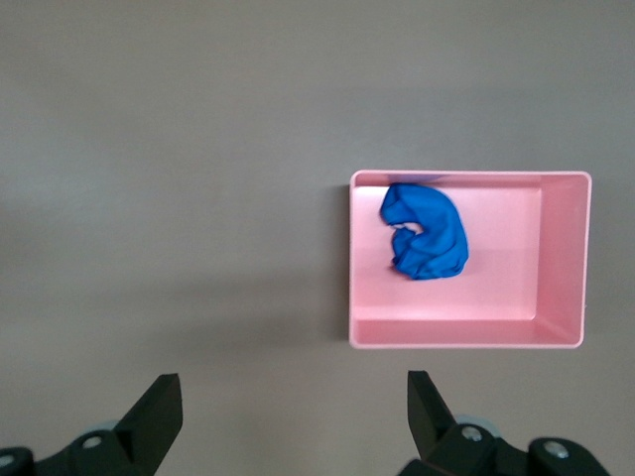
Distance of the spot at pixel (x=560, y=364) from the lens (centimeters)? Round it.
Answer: The spot at pixel (x=560, y=364) sits about 64 cm away.
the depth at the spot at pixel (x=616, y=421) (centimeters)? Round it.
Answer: 64 cm or so.
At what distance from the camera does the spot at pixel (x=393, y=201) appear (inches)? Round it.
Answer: Somewhere near 24 in.
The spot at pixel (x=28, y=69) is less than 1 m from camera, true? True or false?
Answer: true
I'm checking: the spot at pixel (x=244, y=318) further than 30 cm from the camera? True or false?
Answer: true
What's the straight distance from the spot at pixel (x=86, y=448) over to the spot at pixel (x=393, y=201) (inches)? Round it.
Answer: I'd say 22 in.
